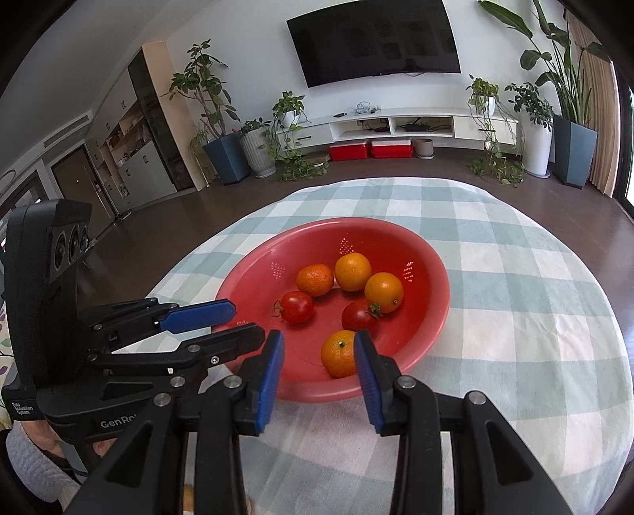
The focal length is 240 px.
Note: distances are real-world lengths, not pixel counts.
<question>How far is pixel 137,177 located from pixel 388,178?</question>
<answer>Approx. 437.5 centimeters</answer>
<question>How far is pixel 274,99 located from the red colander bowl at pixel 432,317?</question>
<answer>Approx. 251.2 centimeters</answer>
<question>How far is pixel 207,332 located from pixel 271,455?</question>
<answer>Approx. 16.7 centimeters</answer>
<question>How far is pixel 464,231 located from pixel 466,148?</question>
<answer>Approx. 208.1 centimeters</answer>
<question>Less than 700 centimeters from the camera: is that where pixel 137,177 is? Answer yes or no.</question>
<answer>Yes</answer>
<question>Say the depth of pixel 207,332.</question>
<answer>Approx. 26.5 centimeters</answer>
